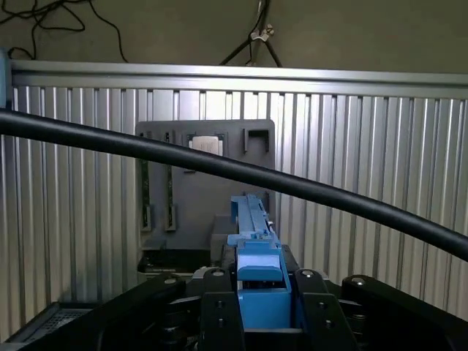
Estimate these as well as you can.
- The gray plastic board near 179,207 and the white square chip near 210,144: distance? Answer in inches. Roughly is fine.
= 4
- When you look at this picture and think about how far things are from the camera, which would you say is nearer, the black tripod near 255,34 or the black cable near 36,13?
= black tripod
